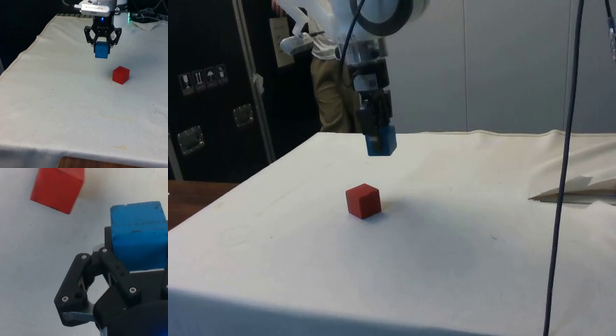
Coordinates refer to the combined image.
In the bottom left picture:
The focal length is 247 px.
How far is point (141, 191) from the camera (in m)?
0.347
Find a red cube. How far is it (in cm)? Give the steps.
Location: (58, 187)
Endpoints: (36, 177), (79, 192)
Span in pixels = sqrt((79 - 36)^2 + (192 - 177)^2) = 46 px
True span ≈ 4.8 cm
Depth = focal length * true span / span in pixels = 247 * 4.8 / 46 = 25.8 cm
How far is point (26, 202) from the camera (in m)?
0.348
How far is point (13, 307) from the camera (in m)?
0.511
